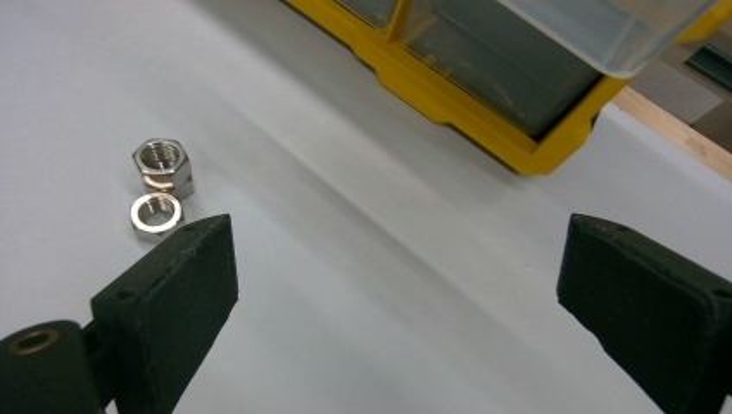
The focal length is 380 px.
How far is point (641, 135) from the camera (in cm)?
32.4
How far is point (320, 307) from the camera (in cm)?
17.3
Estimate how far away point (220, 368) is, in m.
0.15
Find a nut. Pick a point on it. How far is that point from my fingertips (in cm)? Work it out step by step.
Where the fingertips would meet: at (394, 228), depth: about 11.2 cm
Nut: at (156, 211), depth: about 17.5 cm
Ahead = object depth - fingertip depth = 17.5 - 11.2 = 6.3 cm
Right of the fingertips: about -10.7 cm
Down from the fingertips: about -0.4 cm
Total distance = sqrt(ahead^2 + right^2 + down^2) = sqrt(6.3^2 + (-10.7)^2 + (-0.4)^2) = 12.4 cm
